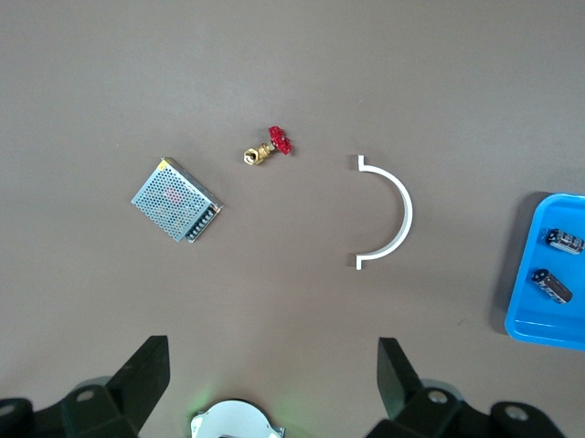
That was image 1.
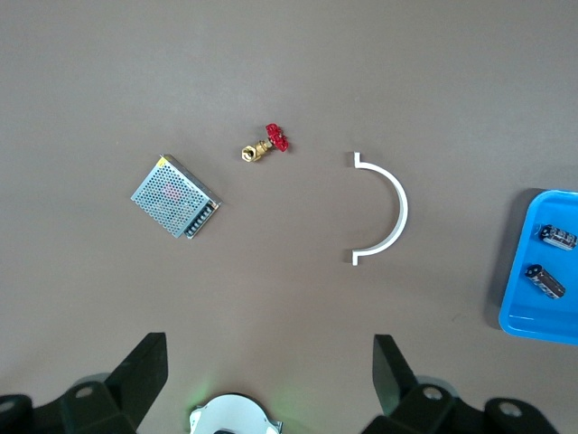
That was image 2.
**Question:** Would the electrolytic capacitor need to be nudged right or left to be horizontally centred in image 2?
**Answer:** left

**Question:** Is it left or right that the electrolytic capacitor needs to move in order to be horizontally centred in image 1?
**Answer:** left

